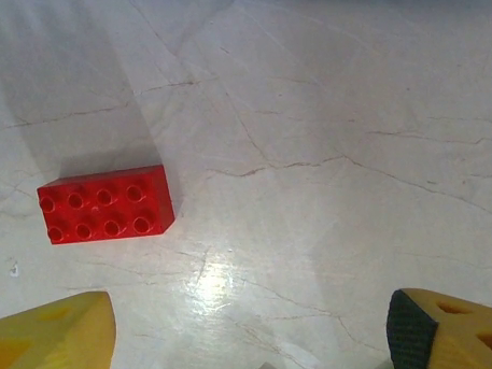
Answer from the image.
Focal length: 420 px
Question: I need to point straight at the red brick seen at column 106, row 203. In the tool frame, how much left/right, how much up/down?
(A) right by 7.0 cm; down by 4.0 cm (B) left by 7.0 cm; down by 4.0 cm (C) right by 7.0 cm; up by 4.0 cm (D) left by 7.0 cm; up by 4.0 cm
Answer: B

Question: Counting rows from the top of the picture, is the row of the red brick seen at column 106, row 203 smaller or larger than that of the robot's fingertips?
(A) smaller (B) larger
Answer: A

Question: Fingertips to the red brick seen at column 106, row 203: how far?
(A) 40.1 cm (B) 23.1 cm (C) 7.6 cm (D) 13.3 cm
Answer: D

